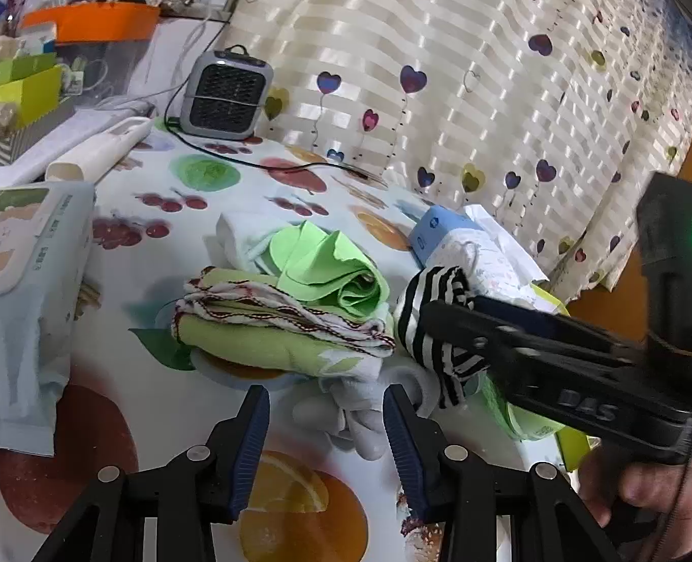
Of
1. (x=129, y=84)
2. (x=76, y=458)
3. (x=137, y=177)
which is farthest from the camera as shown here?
(x=129, y=84)

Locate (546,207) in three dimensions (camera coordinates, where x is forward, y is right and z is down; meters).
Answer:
(0.788, 0.605, -0.235)

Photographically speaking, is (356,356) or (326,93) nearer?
(356,356)

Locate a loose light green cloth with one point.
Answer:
(319, 266)

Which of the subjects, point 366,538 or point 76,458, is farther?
point 366,538

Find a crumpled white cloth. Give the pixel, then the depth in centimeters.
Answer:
(351, 414), 14.0 centimeters

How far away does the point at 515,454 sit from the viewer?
7.96 inches

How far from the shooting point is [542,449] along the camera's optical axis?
0.219 meters

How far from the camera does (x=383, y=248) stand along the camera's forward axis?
1.129 ft

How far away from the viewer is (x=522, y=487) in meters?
0.061

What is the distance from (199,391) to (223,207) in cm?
18.8

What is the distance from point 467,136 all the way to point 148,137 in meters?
0.648

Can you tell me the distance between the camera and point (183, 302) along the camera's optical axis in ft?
0.474

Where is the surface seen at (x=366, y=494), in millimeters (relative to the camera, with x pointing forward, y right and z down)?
(137, 13, 112)

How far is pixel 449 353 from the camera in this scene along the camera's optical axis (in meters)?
0.151

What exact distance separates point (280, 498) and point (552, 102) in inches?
34.13

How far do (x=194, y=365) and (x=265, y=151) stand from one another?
1.227ft

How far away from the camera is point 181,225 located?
231 millimetres

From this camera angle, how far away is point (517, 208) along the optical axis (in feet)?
2.630
